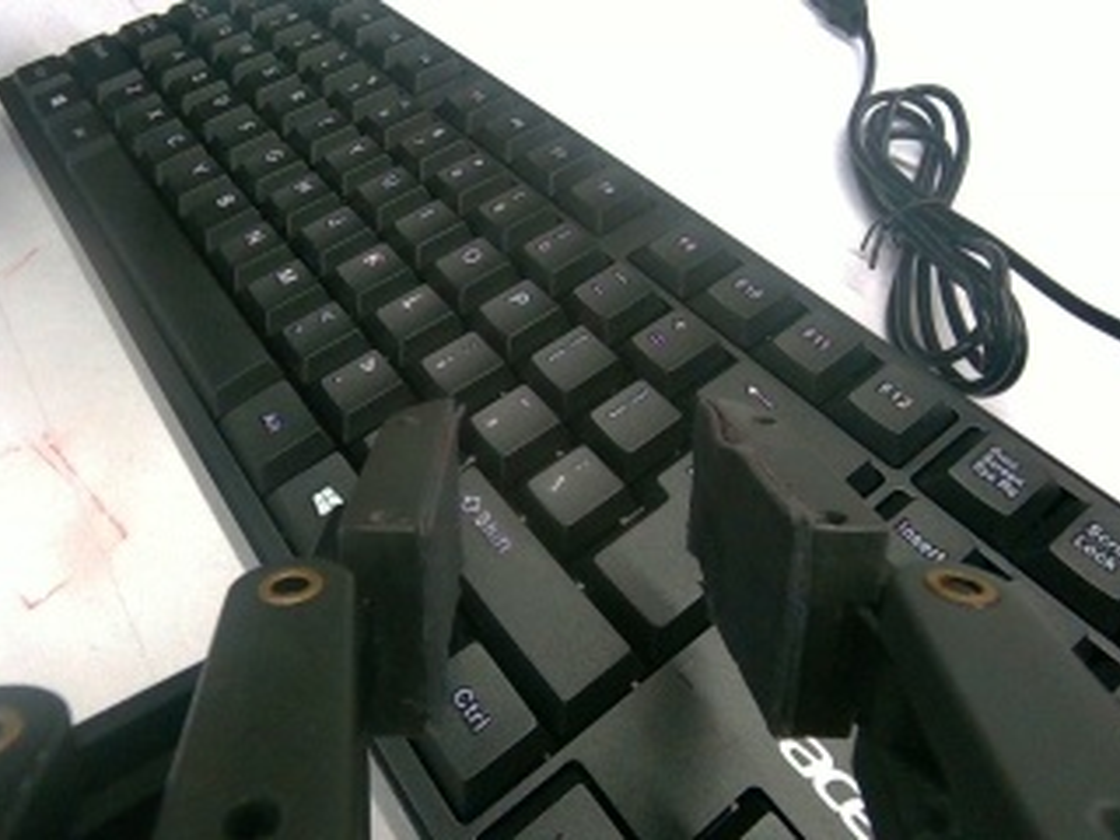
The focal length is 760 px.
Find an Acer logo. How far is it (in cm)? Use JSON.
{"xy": [827, 778], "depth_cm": 11.2}
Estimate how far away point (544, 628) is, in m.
0.125
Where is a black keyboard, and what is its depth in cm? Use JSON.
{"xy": [372, 246], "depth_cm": 18.8}
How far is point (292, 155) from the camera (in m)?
0.211
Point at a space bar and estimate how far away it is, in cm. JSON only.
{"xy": [218, 351], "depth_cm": 17.0}
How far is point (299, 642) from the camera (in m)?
0.062
